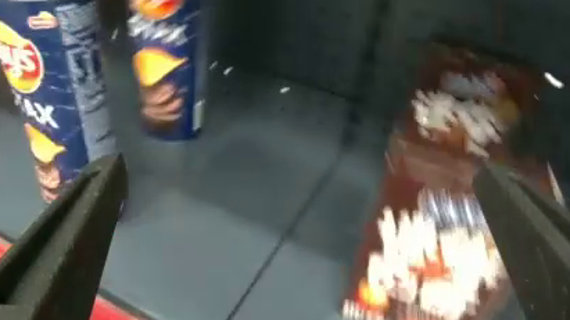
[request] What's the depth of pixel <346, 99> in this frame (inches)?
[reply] 19 inches
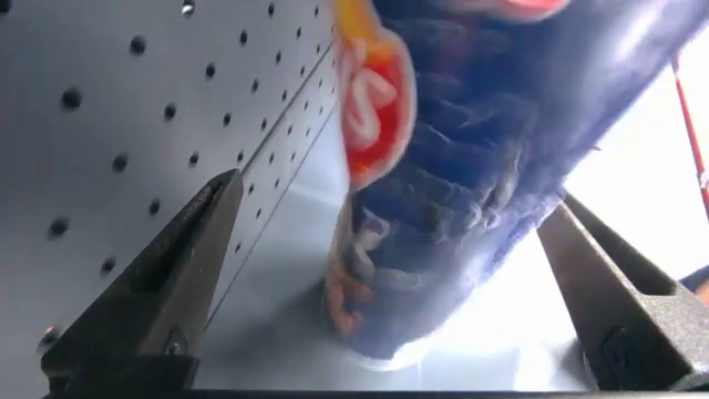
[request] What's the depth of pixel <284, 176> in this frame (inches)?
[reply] 9 inches
